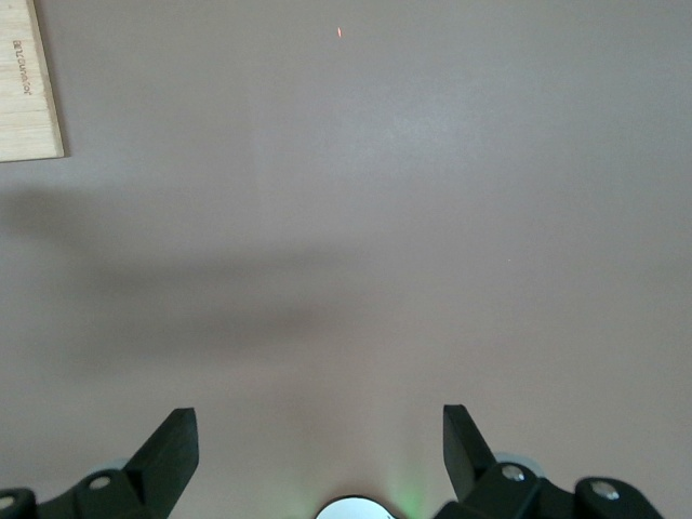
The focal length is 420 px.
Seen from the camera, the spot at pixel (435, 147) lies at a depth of 60.3 cm.
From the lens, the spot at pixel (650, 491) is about 71.5 cm away.
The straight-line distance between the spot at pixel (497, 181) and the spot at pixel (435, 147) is 10.6 cm.
